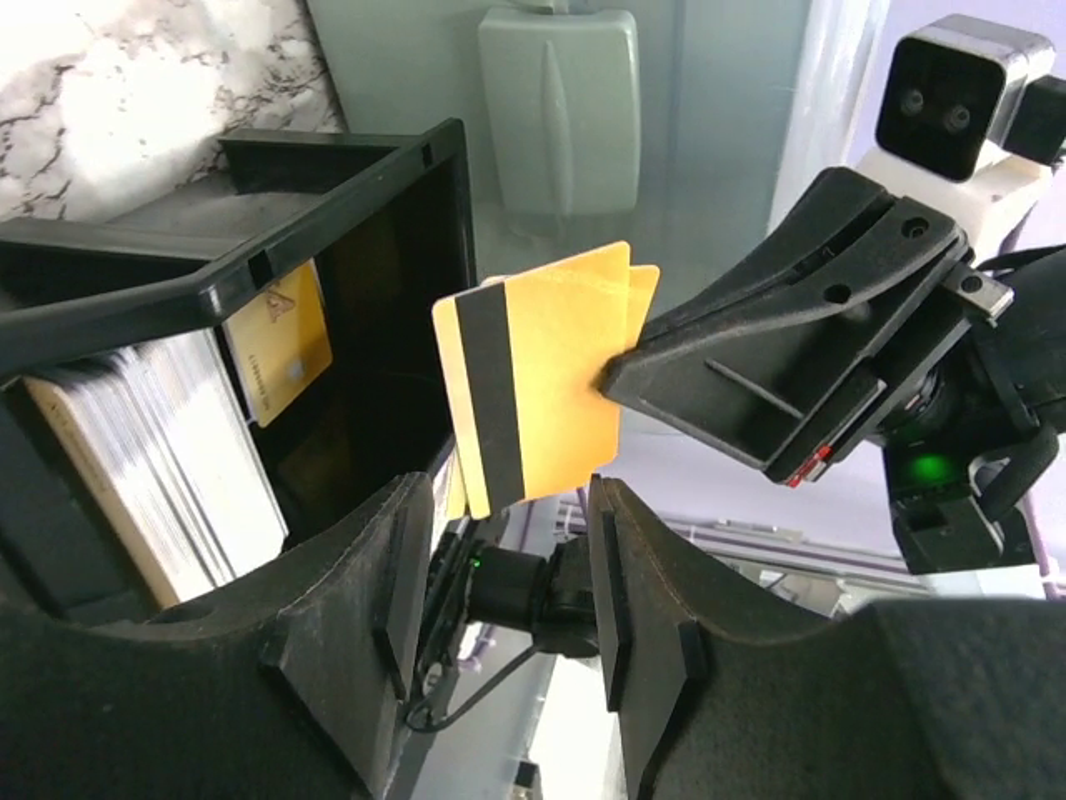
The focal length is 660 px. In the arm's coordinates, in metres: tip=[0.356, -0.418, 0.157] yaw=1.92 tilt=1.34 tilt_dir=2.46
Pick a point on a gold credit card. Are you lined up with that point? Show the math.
Gold credit card: pixel (278, 342)
Going straight down, the gripper lands at: (221, 453)
Gap right in the picture ≈ 0.087 m
Gap up in the picture ≈ 0.006 m
Picture right, in the arm's axes = (cos(yaw), sin(yaw)) = (cos(1.92), sin(1.92)) = (-0.342, 0.940)
Picture up, in the arm's axes = (-sin(yaw), cos(yaw)) = (-0.940, -0.342)
Move = gap right × picture right + gap up × picture up = 0.087 × (-0.342, 0.940) + 0.006 × (-0.940, -0.342) = (-0.035, 0.080) m
Target = tip + move = (0.356, -0.418) + (-0.035, 0.080) = (0.321, -0.338) m
Distance to move = √((-0.035)² + 0.080²) = 0.087 m
Lined up (within 0.02 m)? 0.087 ≥ 0.02, so no
